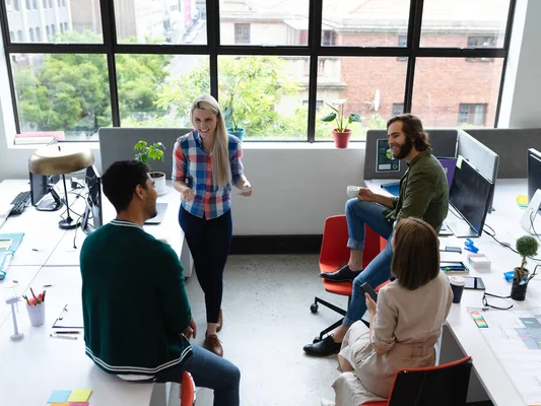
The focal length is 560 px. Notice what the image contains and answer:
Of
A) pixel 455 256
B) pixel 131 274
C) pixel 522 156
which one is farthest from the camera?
pixel 522 156

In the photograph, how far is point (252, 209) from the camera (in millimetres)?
4712

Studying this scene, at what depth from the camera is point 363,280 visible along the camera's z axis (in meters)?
3.18

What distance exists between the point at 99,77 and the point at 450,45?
2.83m

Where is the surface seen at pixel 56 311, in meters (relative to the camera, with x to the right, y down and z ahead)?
(-0.98, 0.50, 2.60)

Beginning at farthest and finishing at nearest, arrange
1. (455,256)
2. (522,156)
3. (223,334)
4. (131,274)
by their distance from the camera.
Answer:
(522,156) > (223,334) > (455,256) > (131,274)

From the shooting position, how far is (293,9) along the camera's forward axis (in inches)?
174

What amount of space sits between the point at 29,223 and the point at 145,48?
168 centimetres

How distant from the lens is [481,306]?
104 inches

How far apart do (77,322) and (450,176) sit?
106 inches

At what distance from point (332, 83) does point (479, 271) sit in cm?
219

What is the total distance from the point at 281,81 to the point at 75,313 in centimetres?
267

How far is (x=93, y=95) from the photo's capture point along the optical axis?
178 inches

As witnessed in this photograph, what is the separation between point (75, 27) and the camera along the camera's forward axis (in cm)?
436

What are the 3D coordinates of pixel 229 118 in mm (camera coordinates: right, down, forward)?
(-328, -686, 4544)

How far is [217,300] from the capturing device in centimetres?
353

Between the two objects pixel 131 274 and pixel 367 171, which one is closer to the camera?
pixel 131 274

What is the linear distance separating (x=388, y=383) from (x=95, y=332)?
1176 mm

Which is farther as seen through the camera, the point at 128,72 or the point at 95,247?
the point at 128,72

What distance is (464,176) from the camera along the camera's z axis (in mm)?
3522

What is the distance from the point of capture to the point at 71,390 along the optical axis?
2.06 m

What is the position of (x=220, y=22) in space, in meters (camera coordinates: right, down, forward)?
(-0.39, -1.41, 4.40)
